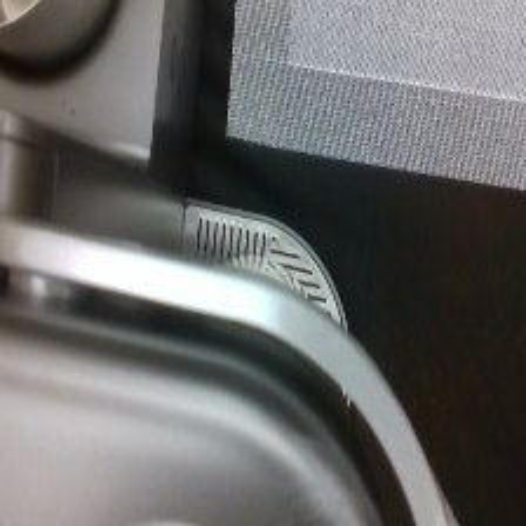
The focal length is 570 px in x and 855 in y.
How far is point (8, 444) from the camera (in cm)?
12.1
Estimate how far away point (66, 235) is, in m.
0.134
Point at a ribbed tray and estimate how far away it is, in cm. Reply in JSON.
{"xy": [275, 261], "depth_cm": 40.2}
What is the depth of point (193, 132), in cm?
41.8
